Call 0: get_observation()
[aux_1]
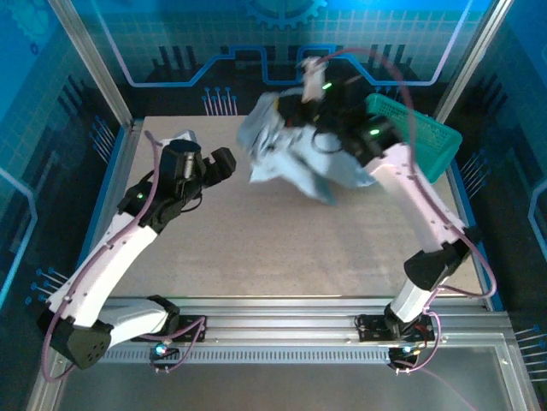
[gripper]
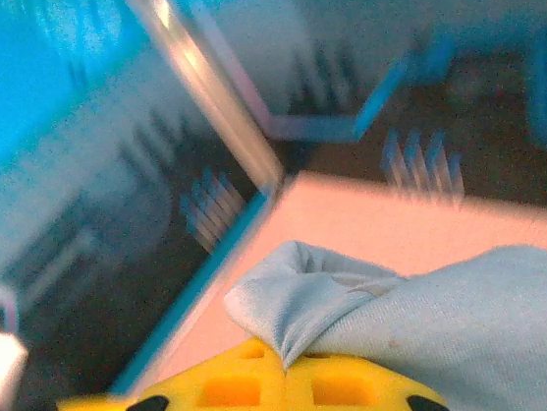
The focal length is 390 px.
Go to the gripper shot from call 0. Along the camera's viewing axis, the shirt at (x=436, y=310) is 79 mm out.
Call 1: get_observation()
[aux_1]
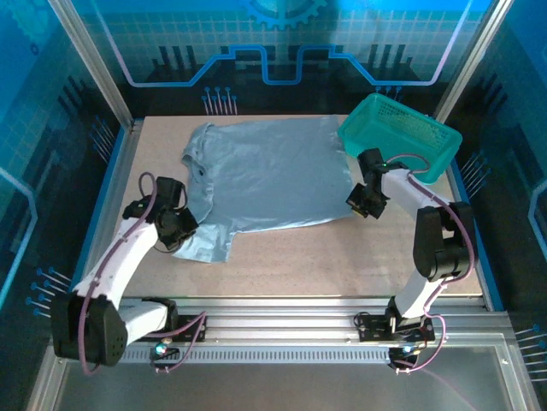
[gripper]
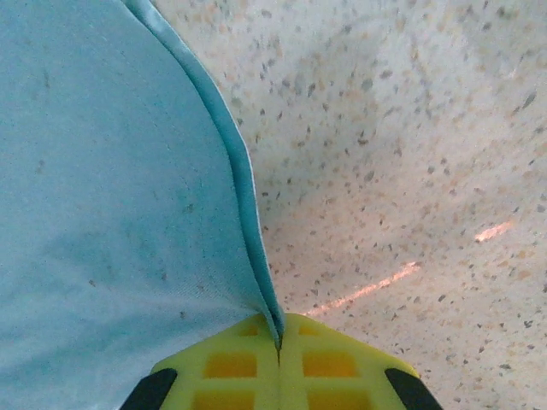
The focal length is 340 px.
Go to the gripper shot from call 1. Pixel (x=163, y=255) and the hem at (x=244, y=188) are 45 mm apart.
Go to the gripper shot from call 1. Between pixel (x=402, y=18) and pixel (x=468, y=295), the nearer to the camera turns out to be pixel (x=402, y=18).
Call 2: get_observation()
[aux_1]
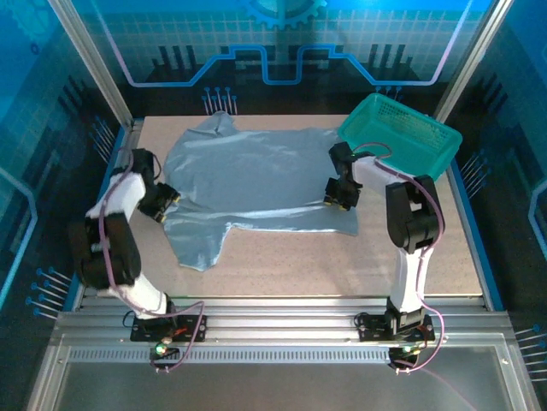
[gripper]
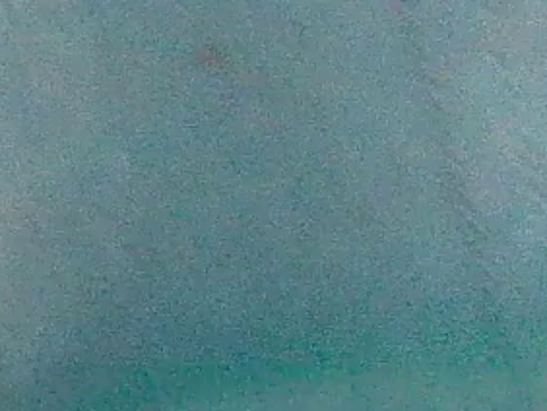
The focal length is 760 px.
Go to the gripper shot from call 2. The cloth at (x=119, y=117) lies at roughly 81 mm from the camera.
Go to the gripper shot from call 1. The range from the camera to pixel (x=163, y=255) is 135 mm.
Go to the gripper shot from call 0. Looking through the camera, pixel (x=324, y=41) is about 537 mm away.
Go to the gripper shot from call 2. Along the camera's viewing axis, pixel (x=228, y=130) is 81 mm out.
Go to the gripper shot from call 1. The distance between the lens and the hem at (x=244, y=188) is 123 mm.
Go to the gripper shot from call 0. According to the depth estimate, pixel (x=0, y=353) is 216 mm from the camera.
